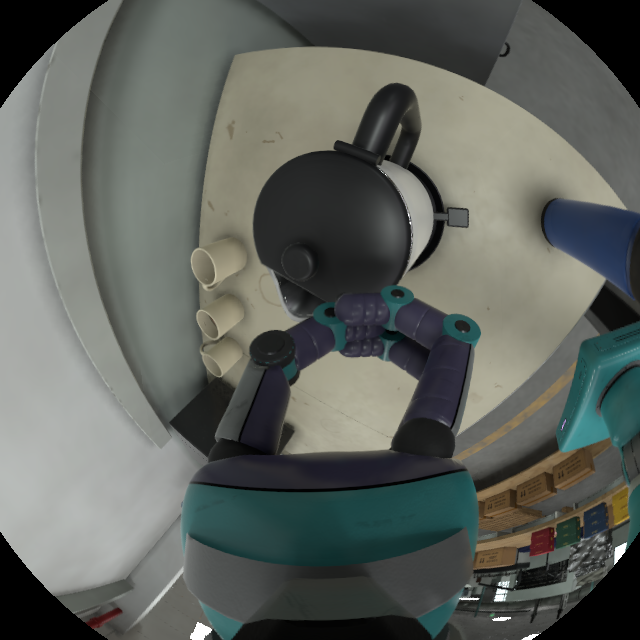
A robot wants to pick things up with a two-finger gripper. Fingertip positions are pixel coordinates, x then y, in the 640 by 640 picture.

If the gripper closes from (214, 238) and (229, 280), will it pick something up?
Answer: Yes

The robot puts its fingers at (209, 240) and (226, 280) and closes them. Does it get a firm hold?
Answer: Yes

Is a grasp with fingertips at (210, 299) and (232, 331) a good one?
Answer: Yes

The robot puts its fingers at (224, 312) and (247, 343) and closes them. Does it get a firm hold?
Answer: No

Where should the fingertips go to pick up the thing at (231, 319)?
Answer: [[210, 299], [232, 329]]

